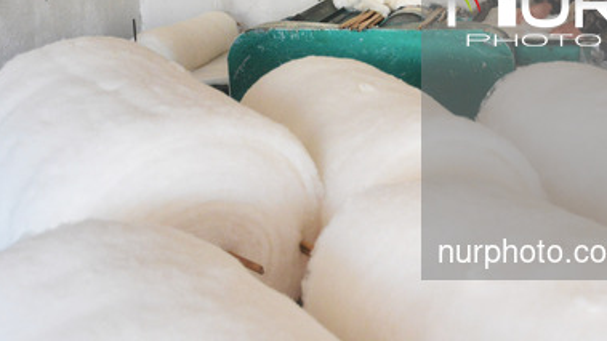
How far from the spot at [497, 156] is the green machine seen at [394, 53], in m? Answer in a sentence.
Answer: They're about 1.20 m apart.
Quick sanity check: the green machine seen at [394, 53] more than 7 m out from the camera?
Answer: nope
Looking at this photo, what's the depth of the spot at [497, 156], in m? Answer in a sentence.
Answer: I'd say 2.66 m.
How far is it from the spot at [72, 140] over to the spot at [333, 136], in m? Tell me briefly.
Answer: Straight line: 0.50 m.
Give the depth of the spot at [72, 140] relative to the camera. Report lengths in m. Answer in a sentence.
Answer: I'd estimate 2.52 m.
